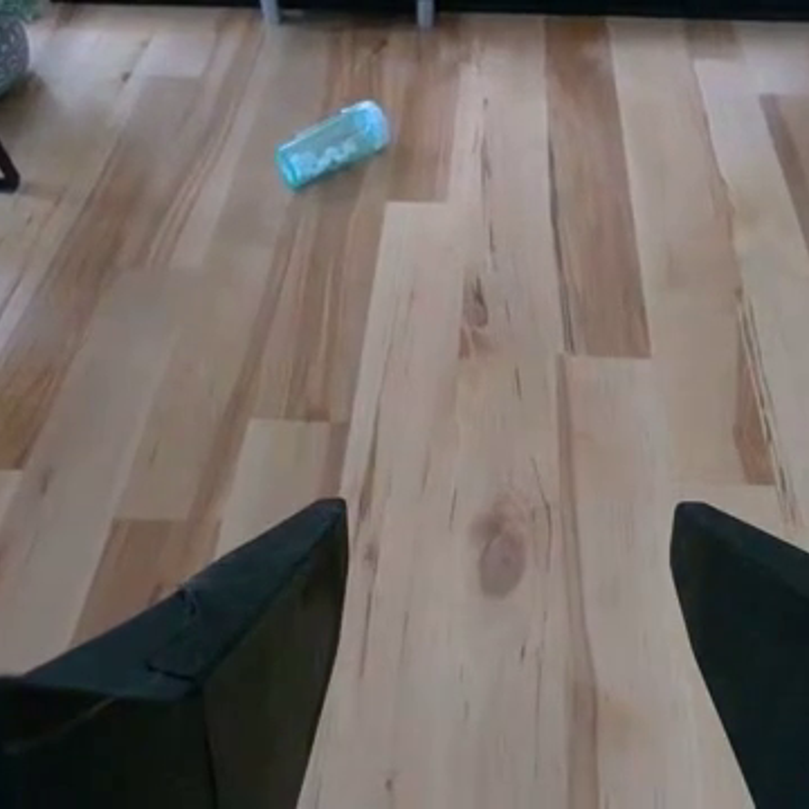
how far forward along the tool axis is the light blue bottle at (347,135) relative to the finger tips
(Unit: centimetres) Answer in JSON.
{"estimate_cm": 33.6}
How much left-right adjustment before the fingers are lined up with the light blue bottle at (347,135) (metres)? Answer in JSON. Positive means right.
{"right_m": -0.074}
